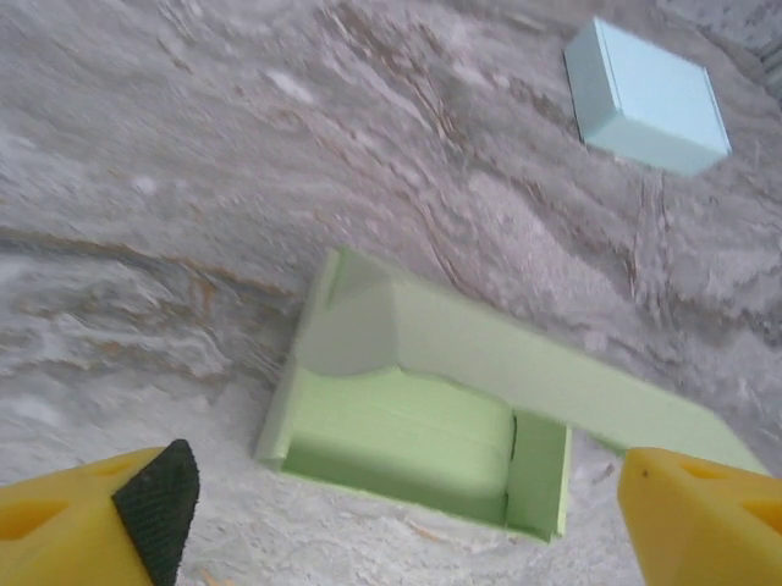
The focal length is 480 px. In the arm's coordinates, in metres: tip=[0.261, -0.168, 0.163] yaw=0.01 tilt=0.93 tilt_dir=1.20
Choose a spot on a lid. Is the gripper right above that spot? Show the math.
Lid: pixel (538, 372)
Where the gripper would land: (255, 484)
Gap right in the picture ~ 0.049 m
Gap up in the picture ~ 0.028 m
Picture right, in the arm's axes = (cos(yaw), sin(yaw)) = (cos(0.01), sin(0.01)) = (1.000, 0.010)
Picture up, in the arm's axes = (-sin(yaw), cos(yaw)) = (-0.010, 1.000)
Move = gap right * picture right + gap up * picture up = 0.049 * (1.000, 0.010) + 0.028 * (-0.010, 1.000) = (0.049, 0.028) m
Goal = tip + move = (0.261, -0.168) + (0.049, 0.028) = (0.310, -0.140) m
Distance to move = sqrt(0.049**2 + 0.028**2) = 0.056 m
Lined up (within 0.02 m)? 0.056 >= 0.02, so no
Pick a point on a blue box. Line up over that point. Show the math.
Blue box: pixel (644, 98)
Where the gripper would land: (255, 484)
Gap right in the picture ~ 0.283 m
Gap up in the picture ~ 0.311 m
Picture right, in the arm's axes = (cos(yaw), sin(yaw)) = (cos(0.01), sin(0.01)) = (1.000, 0.010)
Picture up, in the arm's axes = (-sin(yaw), cos(yaw)) = (-0.010, 1.000)
Move = gap right * picture right + gap up * picture up = 0.283 * (1.000, 0.010) + 0.311 * (-0.010, 1.000) = (0.280, 0.314) m
Goal = tip + move = (0.261, -0.168) + (0.280, 0.314) = (0.541, 0.146) m
Distance to move = sqrt(0.280**2 + 0.314**2) = 0.421 m
Lined up to begin with (within 0.02 m)? 0.421 >= 0.02, so no
